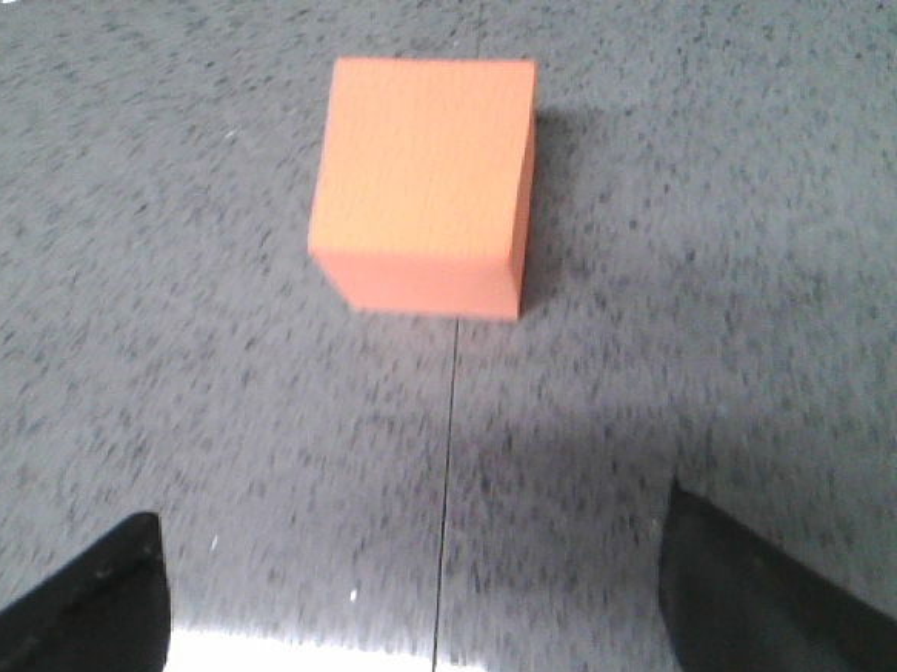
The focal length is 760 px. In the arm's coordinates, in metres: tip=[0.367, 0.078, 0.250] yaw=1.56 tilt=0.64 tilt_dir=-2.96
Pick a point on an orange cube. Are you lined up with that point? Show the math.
Orange cube: pixel (423, 188)
Spot straight below the gripper: (479, 558)
Gap right in the picture ≈ -0.007 m
Gap up in the picture ≈ 0.103 m
Picture right, in the arm's axes = (cos(yaw), sin(yaw)) = (cos(1.56), sin(1.56)) = (0.011, 1.000)
Picture up, in the arm's axes = (-sin(yaw), cos(yaw)) = (-1.000, 0.011)
Move = gap right × picture right + gap up × picture up = -0.007 × (0.011, 1.000) + 0.103 × (-1.000, 0.011) = (-0.103, -0.006) m
Goal = tip + move = (0.367, 0.078) + (-0.103, -0.006) = (0.264, 0.072) m
Distance to move = √((-0.103)² + (-0.006)²) = 0.103 m
Lined up (within 0.02 m)? 0.103 ≥ 0.02, so no
